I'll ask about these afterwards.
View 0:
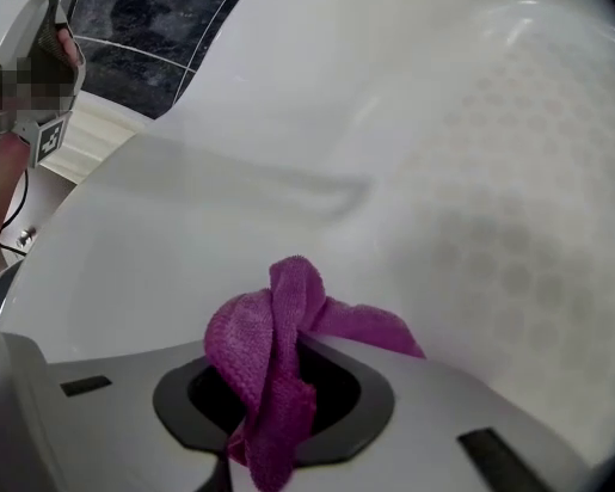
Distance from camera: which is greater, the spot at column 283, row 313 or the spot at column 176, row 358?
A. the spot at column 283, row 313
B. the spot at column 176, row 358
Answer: A
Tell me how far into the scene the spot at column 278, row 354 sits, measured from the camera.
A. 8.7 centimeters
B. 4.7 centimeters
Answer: A
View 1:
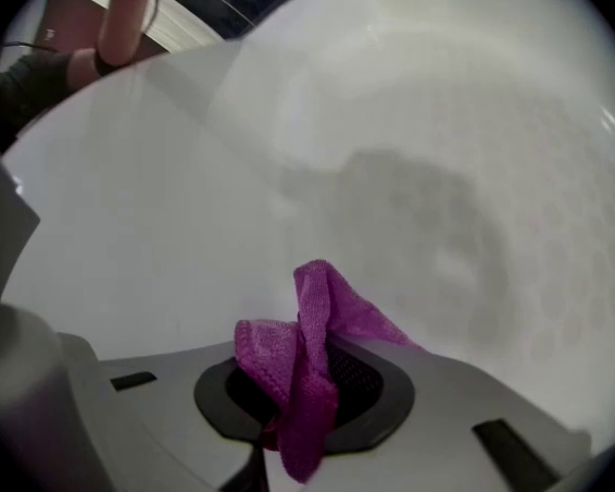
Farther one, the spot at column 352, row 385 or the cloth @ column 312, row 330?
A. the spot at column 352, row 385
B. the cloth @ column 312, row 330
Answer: B
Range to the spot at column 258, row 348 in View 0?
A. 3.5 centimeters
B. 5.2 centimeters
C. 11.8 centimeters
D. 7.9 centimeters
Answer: D
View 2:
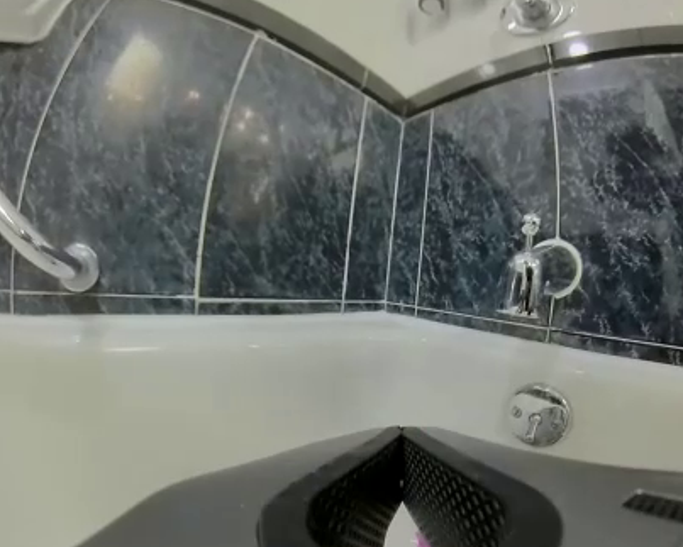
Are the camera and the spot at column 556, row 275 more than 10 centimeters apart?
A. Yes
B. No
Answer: A
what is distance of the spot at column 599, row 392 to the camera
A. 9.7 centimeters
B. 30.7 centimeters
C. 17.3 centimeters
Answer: C
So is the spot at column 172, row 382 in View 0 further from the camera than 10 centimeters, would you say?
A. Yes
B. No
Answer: B
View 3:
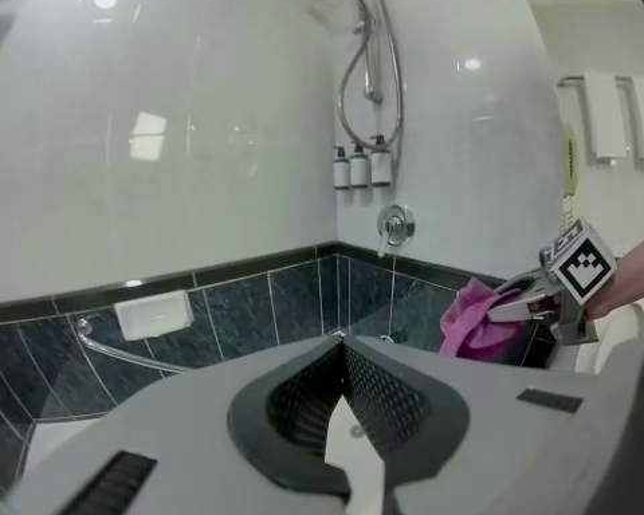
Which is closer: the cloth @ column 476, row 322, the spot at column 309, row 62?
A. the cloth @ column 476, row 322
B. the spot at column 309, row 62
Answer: A
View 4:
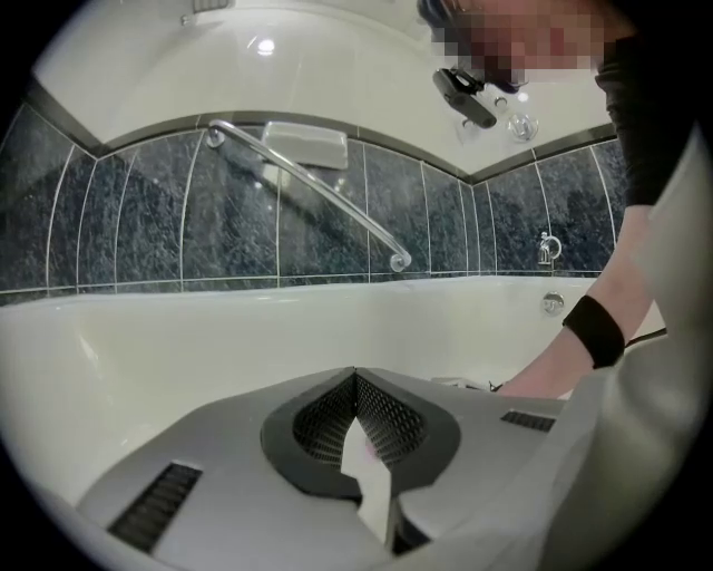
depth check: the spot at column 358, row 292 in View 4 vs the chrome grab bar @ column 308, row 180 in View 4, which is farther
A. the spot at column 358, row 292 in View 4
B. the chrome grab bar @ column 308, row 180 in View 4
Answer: A
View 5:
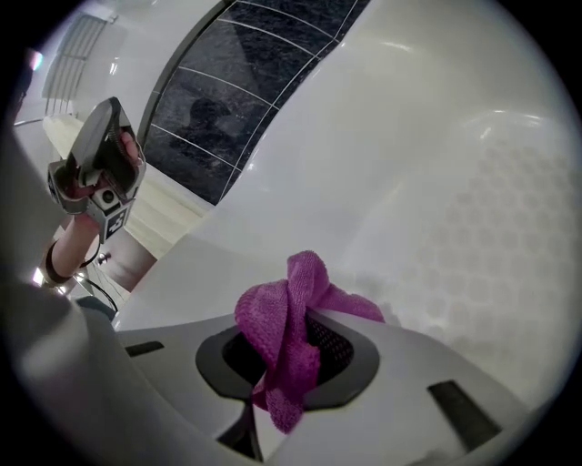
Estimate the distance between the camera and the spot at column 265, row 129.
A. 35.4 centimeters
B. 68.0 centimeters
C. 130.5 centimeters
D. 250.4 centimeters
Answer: A
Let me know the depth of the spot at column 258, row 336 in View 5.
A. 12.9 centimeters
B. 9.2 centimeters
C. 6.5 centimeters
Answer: C
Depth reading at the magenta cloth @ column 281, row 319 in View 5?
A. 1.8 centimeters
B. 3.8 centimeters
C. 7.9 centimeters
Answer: C
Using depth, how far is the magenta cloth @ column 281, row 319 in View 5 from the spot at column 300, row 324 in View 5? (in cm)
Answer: 1.6 centimeters.
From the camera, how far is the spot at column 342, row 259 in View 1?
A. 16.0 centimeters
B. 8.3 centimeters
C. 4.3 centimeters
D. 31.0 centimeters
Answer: A
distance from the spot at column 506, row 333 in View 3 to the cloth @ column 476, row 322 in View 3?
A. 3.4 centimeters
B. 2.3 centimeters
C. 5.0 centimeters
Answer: C
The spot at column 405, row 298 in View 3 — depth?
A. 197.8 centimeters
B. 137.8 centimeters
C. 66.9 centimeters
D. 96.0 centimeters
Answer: C
